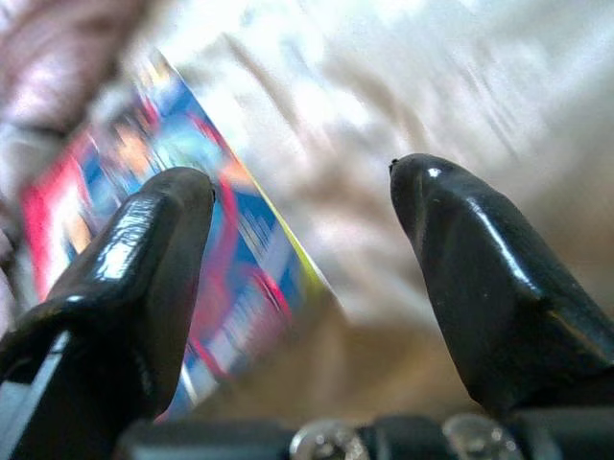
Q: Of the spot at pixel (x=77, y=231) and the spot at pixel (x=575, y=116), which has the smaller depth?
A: Looks like the spot at pixel (x=575, y=116).
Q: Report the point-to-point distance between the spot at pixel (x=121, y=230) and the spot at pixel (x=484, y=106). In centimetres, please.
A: About 14.7 cm apart.
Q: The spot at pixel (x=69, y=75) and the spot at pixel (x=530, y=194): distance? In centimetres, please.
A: Around 33.1 cm, point to point.
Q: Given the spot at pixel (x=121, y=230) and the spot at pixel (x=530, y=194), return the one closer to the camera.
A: It looks like the spot at pixel (x=121, y=230) is nearer.
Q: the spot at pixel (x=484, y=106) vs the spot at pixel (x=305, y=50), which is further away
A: The spot at pixel (x=305, y=50) is the farther one.
